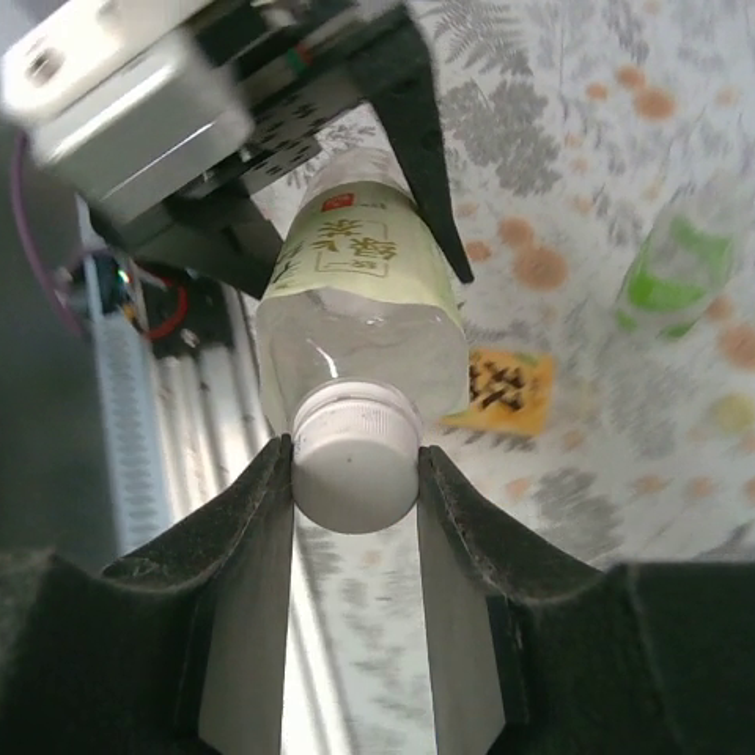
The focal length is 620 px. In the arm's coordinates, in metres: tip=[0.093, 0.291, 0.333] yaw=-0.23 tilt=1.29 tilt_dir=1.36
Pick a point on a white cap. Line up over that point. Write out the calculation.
White cap: pixel (354, 488)
Where the gripper would land: (359, 454)
Error right in the image ≈ 0.001 m
Error up in the image ≈ -0.016 m
Image right, in the arm's axes = (cos(yaw), sin(yaw)) = (cos(-0.23), sin(-0.23)) = (0.974, -0.228)
Image up, in the arm's axes = (-sin(yaw), cos(yaw)) = (0.228, 0.974)
Move = error right · image right + error up · image up = 0.001 · (0.974, -0.228) + (-0.016) · (0.228, 0.974) = (-0.003, -0.016) m
Target = tip + move = (0.093, 0.291) + (-0.003, -0.016) = (0.090, 0.275) m
Length of the move = √((-0.003)² + (-0.016)²) = 0.016 m
Lined up before the move (within 0.02 m)? 0.016 < 0.02, so yes
